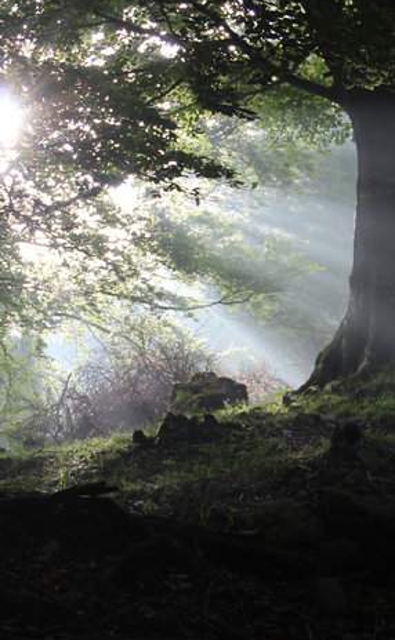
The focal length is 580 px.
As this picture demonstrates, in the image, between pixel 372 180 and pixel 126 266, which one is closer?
pixel 372 180

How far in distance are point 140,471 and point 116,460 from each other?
2.60ft

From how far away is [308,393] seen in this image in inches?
388

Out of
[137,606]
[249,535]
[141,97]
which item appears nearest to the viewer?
[137,606]

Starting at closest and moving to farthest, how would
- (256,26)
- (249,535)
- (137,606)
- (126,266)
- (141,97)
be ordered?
(137,606), (249,535), (256,26), (141,97), (126,266)

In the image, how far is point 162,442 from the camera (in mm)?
8071

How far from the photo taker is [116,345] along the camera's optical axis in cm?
1952

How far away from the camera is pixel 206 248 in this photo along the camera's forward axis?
792 inches

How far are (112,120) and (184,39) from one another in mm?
1463

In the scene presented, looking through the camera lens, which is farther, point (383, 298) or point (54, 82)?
point (383, 298)

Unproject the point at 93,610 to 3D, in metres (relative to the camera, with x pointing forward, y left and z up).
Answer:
(3.34, 0.61, -1.71)

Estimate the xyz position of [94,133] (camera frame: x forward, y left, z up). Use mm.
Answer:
(7677, 1365, 2477)

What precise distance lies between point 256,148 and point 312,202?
16.1m

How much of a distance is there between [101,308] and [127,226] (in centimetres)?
302

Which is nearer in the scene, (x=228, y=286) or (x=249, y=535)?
(x=249, y=535)

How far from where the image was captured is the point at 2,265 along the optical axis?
16591 millimetres

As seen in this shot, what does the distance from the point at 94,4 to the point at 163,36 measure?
3.60 ft

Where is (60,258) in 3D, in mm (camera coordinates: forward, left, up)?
(17607, 4205, 1875)

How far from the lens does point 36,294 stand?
58.4 feet

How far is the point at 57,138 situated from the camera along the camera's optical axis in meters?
7.92

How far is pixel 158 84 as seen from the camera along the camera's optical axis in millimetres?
9611

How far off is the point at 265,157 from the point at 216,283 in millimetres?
6757

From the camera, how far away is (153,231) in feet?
60.9
